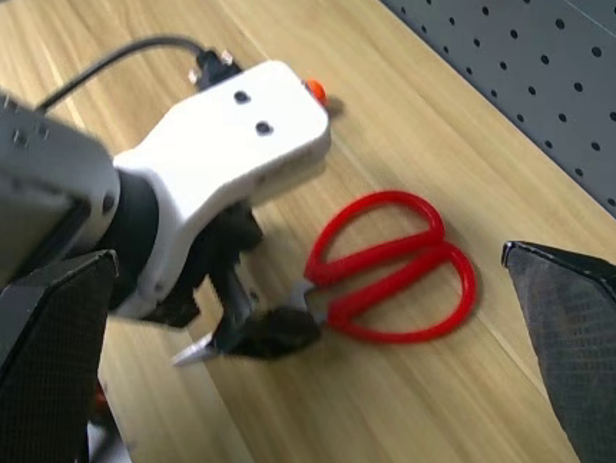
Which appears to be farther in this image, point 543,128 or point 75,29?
point 75,29

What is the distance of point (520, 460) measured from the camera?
26.9 centimetres

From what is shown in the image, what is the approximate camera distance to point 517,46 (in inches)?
12.62

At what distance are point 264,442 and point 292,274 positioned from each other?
0.090 m

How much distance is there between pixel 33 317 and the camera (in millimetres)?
71

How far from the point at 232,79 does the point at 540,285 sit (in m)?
0.150

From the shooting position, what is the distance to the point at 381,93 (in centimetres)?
37.8

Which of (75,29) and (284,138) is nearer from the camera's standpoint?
(284,138)

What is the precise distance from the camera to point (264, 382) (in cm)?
29.1

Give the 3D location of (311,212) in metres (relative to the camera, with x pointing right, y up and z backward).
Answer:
(0.002, 0.011, -0.338)

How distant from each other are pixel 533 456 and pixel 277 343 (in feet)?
0.421

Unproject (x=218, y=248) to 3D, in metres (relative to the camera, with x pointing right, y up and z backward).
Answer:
(-0.037, -0.007, -0.231)

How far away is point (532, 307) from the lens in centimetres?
10.3

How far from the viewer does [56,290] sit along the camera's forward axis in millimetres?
78

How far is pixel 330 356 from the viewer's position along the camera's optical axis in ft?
0.970

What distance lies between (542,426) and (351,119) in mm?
206

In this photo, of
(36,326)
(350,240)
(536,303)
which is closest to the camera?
(36,326)

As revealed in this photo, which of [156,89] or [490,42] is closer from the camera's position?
[490,42]

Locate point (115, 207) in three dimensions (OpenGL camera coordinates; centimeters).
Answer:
(-6.5, 0.8, -18.5)

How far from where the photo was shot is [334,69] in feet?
1.286

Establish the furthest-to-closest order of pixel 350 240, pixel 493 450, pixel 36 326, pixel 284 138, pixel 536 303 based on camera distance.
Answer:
1. pixel 350 240
2. pixel 493 450
3. pixel 284 138
4. pixel 536 303
5. pixel 36 326

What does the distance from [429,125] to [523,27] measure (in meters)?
0.079
